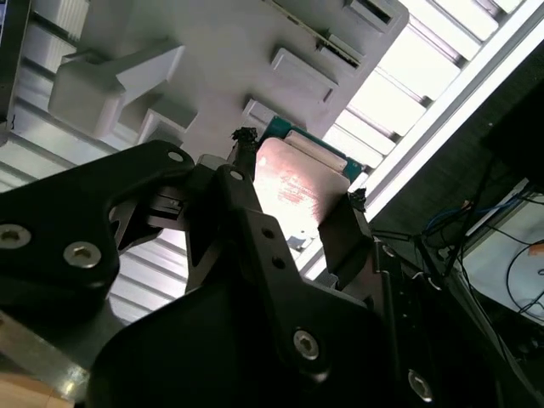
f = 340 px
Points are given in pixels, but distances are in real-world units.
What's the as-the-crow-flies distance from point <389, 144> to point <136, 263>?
31.8 cm
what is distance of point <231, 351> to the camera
6.3 cm
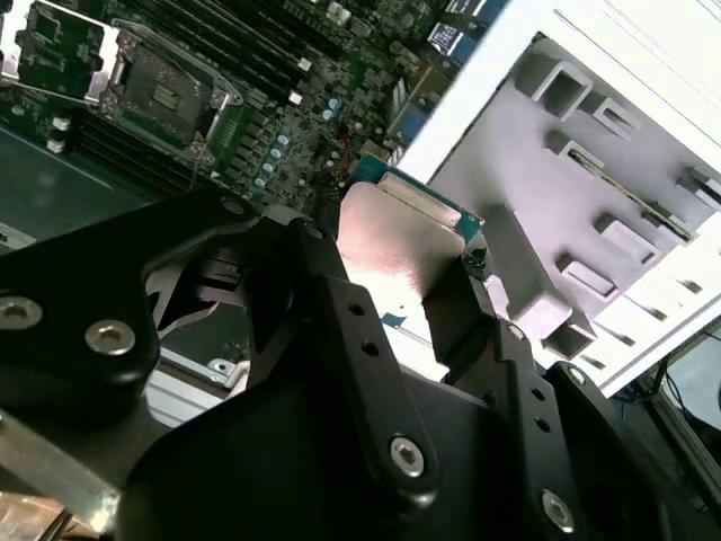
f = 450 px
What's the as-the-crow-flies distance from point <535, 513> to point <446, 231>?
9.0 cm
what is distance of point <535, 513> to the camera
6.3 cm
